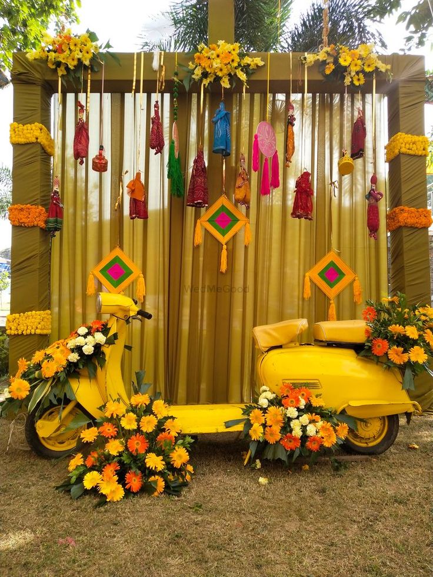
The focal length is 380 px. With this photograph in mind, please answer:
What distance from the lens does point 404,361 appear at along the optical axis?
208 centimetres

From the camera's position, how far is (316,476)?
194 cm

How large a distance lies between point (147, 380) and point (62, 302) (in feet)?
3.05

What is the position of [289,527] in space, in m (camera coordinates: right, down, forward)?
(0.28, 0.93, 1.48)

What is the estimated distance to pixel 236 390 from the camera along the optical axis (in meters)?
3.10

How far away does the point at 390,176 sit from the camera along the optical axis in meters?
3.08

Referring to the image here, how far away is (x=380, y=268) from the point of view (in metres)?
3.20

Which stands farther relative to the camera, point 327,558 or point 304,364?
point 304,364

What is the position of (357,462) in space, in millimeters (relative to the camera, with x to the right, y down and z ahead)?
(778, 959, 2109)

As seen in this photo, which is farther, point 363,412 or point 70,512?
point 363,412

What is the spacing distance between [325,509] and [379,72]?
302 cm

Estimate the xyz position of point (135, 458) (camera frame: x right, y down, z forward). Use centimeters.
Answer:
(-38, 80, 181)

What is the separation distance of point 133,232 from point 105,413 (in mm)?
1657

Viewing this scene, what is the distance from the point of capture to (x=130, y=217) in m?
2.93

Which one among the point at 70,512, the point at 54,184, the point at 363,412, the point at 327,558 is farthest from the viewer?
the point at 54,184

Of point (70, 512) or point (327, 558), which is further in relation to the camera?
point (70, 512)

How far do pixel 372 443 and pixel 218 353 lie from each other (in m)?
1.34

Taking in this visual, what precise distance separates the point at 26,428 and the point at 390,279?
2.85 meters

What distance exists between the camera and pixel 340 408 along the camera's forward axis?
82.5 inches

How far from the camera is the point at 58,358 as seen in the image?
2037mm

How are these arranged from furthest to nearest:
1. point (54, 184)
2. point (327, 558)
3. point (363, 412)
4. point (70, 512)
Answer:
point (54, 184) → point (363, 412) → point (70, 512) → point (327, 558)

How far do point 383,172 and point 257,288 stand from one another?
145 cm

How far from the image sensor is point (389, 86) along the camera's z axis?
3.04m
